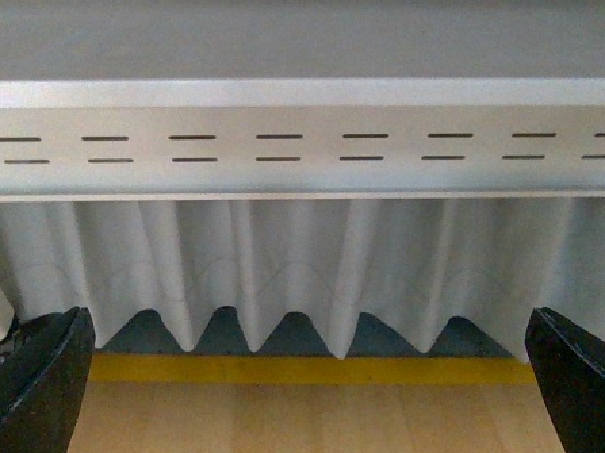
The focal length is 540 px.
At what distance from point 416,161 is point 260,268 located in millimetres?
280

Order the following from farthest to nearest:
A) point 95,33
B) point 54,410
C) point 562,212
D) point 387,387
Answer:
1. point 387,387
2. point 562,212
3. point 95,33
4. point 54,410

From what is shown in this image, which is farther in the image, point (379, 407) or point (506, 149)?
point (379, 407)

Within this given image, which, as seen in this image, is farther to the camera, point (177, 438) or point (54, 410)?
point (177, 438)

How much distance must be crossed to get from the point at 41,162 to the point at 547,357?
512 mm

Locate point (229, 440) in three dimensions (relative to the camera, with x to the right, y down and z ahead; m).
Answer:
(-0.100, 0.290, 0.744)

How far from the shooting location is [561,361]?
94mm

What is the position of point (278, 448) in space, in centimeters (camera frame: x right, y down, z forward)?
(-3.4, 29.7, 74.1)

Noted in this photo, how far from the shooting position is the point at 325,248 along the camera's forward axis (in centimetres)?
76.2

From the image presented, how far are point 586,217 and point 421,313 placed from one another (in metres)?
0.258

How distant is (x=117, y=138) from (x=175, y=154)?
0.057m

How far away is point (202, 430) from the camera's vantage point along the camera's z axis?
750mm

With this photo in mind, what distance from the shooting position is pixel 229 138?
50.3 cm

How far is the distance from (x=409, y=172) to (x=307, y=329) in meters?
0.375

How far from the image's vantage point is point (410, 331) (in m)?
0.854

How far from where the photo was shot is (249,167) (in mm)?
536

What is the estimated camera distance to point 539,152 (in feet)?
1.835

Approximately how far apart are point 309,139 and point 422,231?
31.9cm

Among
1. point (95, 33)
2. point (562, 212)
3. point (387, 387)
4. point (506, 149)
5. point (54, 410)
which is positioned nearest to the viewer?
point (54, 410)

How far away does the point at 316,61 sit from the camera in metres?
0.390

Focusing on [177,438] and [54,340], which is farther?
[177,438]

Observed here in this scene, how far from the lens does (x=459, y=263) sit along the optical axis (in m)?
0.832

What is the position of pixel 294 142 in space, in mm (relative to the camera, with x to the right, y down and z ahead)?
(-8, -81, 519)
